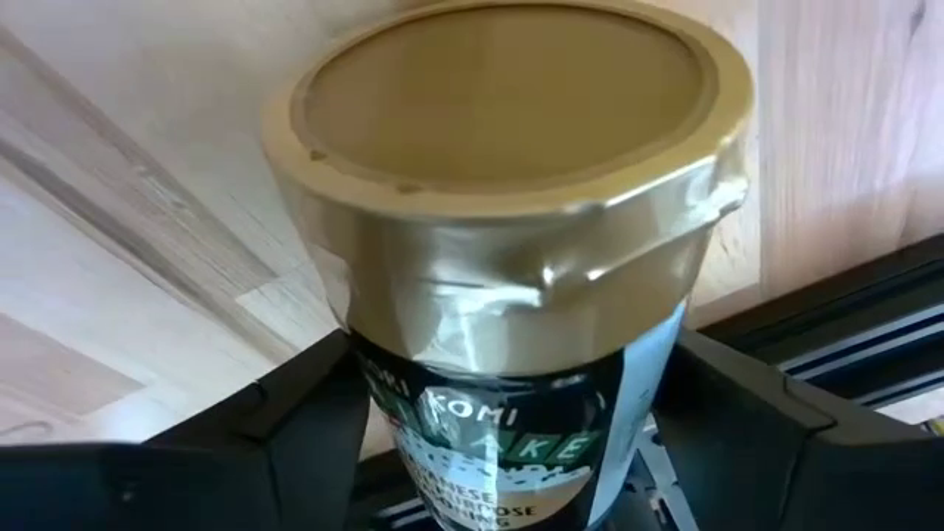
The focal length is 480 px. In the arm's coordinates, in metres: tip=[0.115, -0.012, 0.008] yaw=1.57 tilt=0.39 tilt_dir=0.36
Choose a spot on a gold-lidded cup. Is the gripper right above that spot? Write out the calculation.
Gold-lidded cup: at (515, 221)
Where the gripper would land: (497, 275)
Offset right in the picture ≈ -0.010 m (measured in the arm's xy plane; from this camera angle, the point appears right of the landing spot)
Offset up in the picture ≈ 0.058 m
Picture right, in the arm's axes = (cos(yaw), sin(yaw)) = (cos(1.57), sin(1.57)) = (0.001, 1.000)
Picture up, in the arm's axes = (-sin(yaw), cos(yaw)) = (-1.000, 0.001)
Move = offset right × picture right + offset up × picture up = -0.010 × (0.001, 1.000) + 0.058 × (-1.000, 0.001) = (-0.058, -0.010) m
New position = tip + move = (0.115, -0.012) + (-0.058, -0.010) = (0.057, -0.022) m
Length of the move = √((-0.058)² + (-0.010)²) = 0.059 m
Lined up (within 0.02 m)? 0.059 ≥ 0.02, so no
